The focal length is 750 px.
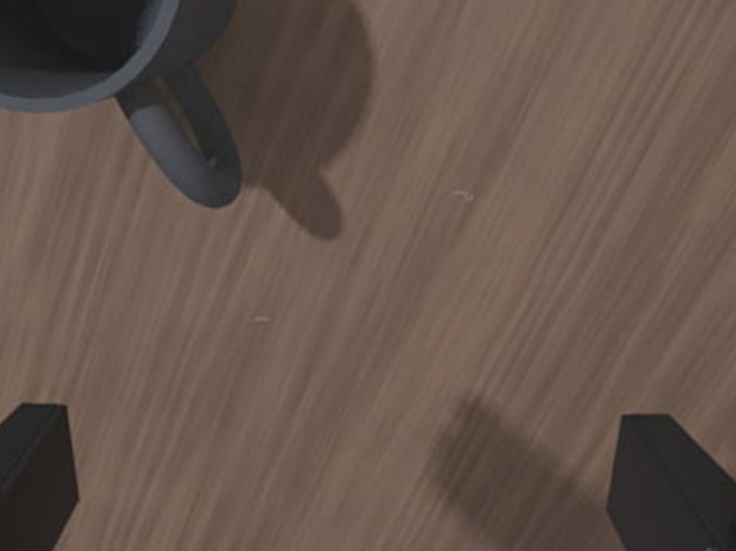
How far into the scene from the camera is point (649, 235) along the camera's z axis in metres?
0.247

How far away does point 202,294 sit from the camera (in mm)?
252

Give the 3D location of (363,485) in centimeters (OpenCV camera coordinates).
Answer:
(-0.2, 7.7, 27.8)

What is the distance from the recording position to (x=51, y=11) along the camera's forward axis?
216mm

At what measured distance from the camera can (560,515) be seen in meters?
0.283

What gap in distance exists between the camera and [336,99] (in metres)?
0.230

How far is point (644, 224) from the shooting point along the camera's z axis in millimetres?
245

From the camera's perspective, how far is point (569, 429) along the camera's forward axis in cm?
27.1

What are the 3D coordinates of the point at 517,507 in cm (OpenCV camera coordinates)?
(5.5, 8.6, 28.2)

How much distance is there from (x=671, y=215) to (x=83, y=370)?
0.670 feet

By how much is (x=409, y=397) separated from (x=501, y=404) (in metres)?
0.032

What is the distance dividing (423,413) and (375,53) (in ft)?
0.408

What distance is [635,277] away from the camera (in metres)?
0.251

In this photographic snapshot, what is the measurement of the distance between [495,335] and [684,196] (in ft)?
0.243
